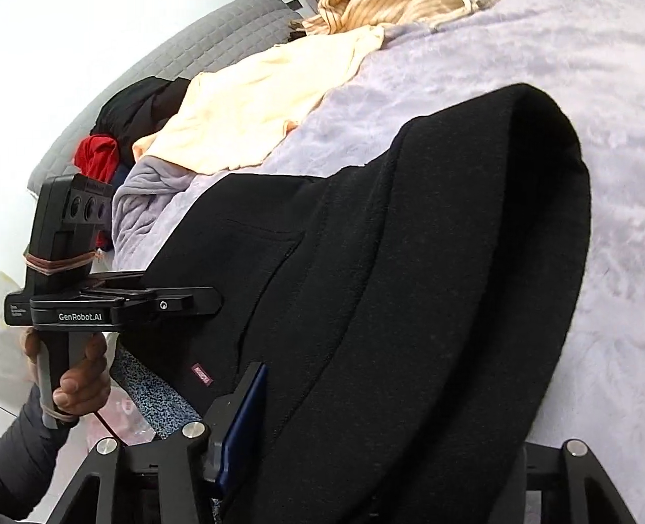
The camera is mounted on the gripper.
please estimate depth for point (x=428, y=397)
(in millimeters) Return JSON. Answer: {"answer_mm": 60}
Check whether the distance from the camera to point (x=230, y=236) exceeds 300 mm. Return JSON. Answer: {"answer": false}
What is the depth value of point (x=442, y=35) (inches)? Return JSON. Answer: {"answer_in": 18.6}
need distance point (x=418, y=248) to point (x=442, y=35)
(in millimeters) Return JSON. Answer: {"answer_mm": 645}
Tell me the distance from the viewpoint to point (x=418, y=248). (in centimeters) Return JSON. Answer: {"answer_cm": 7.4}
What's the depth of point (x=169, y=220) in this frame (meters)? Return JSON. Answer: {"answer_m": 0.597}
